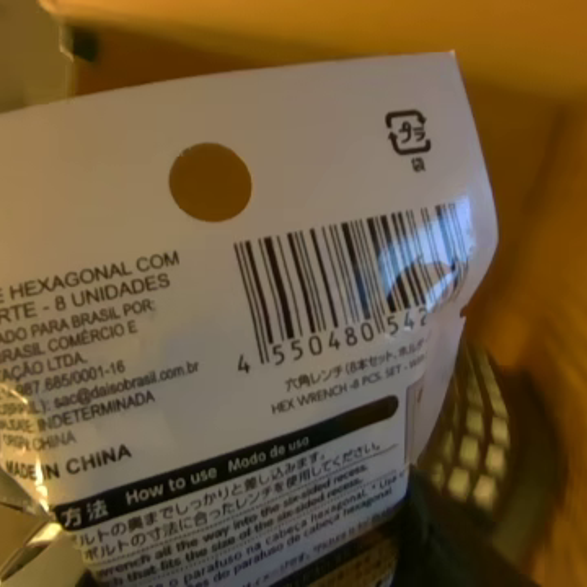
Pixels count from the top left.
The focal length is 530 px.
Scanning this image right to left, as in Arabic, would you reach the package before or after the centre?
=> after
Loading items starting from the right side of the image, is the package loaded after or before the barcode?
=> after
